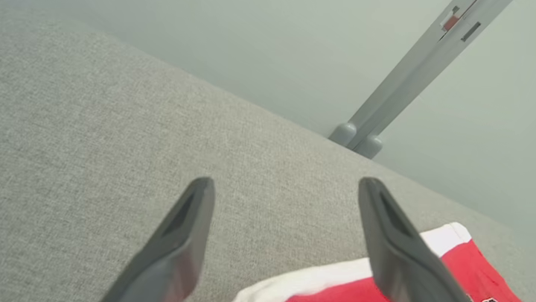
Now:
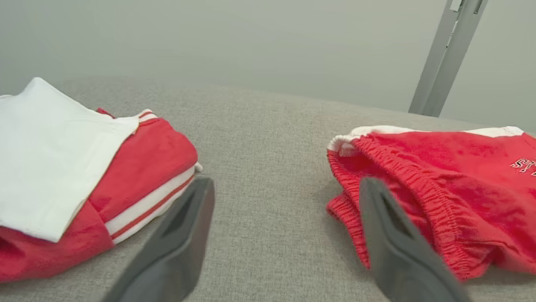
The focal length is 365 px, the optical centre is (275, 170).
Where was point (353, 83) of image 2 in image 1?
[301, 68]
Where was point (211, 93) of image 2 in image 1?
[71, 59]
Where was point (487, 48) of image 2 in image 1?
[458, 82]
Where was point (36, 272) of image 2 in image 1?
out of view
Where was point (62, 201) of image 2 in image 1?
out of view
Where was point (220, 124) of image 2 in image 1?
[50, 145]
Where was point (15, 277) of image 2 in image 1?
out of view
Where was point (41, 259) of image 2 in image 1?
out of view
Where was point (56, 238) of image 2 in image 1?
out of view
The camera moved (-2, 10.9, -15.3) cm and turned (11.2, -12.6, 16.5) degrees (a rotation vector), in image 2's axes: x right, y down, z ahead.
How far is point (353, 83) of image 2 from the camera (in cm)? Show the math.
Same point in image 1: (301, 68)
Lens distortion: small
Without the rotation = (301, 68) rotated by (-11.2, 12.6, -16.5) degrees = (361, 124)
Shift in y = 124 − 83 = 41 px
Pixels from centre = 124 − 170 = -46 px
Depth = (focal length × move down − pixels from centre × move ahead) / shift = (365 × 10.9 − (-46) × (-15.3)) / 41 = (3978.5 − 703.8) / 41 = 3274.7 / 41 = 79.9 cm
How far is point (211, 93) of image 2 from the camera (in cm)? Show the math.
Same point in image 1: (71, 59)
Lens distortion: small
Without the rotation = (71, 59) rotated by (-11.2, 12.6, -16.5) degrees = (159, 183)
Shift in y = 183 − 93 = 90 px
Pixels from centre = 183 − 170 = 13 px
Depth = (focal length × move down − pixels from centre × move ahead) / shift = (365 × 10.9 − 13 × (-15.3)) / 90 = (3978.5 − (-198.9)) / 90 = 4177.4 / 90 = 46.4 cm
